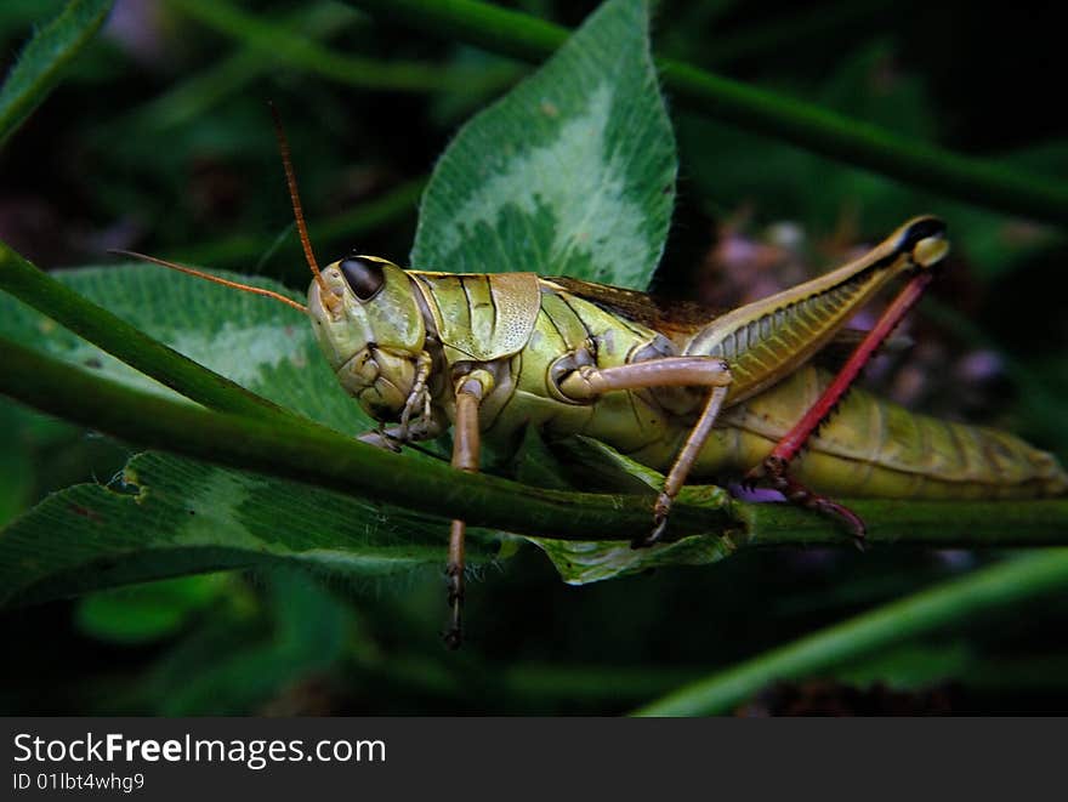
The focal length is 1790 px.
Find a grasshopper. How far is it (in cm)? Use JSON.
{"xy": [651, 377], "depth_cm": 8.8}
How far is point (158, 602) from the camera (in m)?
0.120
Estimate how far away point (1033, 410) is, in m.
0.117
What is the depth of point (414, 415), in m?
0.085
